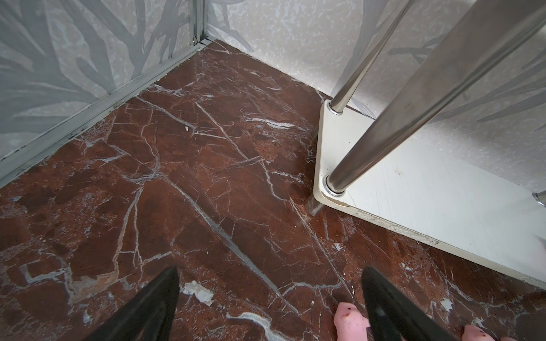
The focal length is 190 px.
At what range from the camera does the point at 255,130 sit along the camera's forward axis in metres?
0.347

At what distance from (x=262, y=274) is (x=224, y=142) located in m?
0.189

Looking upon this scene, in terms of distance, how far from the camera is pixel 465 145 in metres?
0.517

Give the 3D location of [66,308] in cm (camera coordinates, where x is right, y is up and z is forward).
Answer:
(-17.5, -11.1, 16.3)

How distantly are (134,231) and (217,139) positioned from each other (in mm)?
160

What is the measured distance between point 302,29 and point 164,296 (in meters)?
0.529

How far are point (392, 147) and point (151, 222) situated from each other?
0.258m

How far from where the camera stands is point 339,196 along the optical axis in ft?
0.765

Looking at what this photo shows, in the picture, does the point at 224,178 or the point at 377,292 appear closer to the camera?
the point at 377,292

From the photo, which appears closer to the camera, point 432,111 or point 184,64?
point 432,111

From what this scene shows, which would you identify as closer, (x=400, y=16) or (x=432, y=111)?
(x=432, y=111)

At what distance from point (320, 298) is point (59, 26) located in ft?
1.535

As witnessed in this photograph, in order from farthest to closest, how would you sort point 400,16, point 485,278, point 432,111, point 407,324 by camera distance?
point 485,278 > point 400,16 > point 432,111 > point 407,324

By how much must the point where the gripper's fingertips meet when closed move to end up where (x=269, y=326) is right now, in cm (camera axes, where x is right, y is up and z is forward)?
(-0.2, -10.1, 10.4)

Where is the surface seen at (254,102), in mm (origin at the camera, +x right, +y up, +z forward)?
(-35, 127, 390)

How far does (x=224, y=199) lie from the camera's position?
0.258 metres

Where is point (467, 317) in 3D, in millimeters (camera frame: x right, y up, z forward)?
(278, -196, 271)

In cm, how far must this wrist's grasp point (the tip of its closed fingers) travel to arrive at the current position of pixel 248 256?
14.5

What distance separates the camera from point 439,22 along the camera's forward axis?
0.379m

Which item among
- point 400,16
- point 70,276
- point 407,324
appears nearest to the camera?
point 407,324

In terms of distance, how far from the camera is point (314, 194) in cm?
24.0

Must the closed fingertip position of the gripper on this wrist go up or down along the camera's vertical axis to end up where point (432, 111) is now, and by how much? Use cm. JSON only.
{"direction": "up", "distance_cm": 9.0}

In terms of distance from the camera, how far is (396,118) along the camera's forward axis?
0.154 m

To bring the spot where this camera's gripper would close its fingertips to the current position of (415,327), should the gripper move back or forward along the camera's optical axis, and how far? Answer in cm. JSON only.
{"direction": "back", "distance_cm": 3.4}

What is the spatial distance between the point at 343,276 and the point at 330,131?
0.630 ft

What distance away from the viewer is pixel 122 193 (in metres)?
0.225

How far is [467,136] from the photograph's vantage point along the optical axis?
1.646 feet
